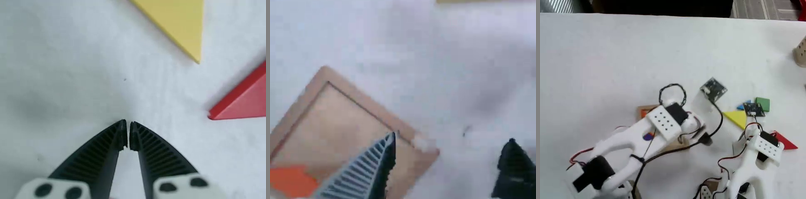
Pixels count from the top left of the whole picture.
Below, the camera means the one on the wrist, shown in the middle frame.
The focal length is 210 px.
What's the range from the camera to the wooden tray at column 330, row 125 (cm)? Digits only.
18

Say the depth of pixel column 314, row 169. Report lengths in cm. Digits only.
18

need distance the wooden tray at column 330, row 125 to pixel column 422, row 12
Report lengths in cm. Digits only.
12

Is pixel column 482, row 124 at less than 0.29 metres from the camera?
Yes

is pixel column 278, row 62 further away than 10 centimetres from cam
Yes

